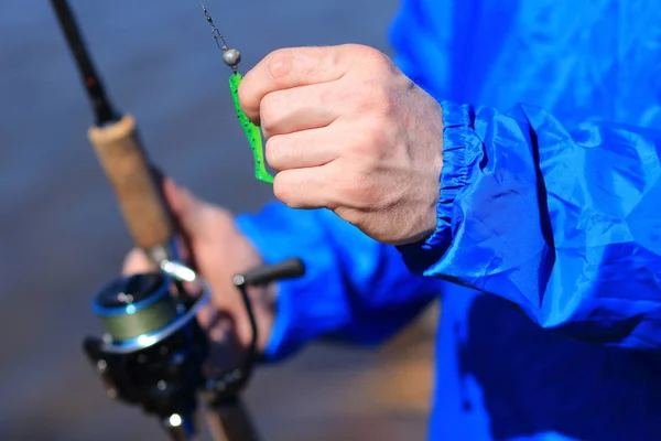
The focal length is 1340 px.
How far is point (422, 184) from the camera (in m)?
0.67
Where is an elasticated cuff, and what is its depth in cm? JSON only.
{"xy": [448, 185], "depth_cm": 67.2}
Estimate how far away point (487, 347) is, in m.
0.87
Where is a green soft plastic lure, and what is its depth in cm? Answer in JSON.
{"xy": [250, 131], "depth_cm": 70.2}
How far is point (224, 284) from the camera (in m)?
1.04
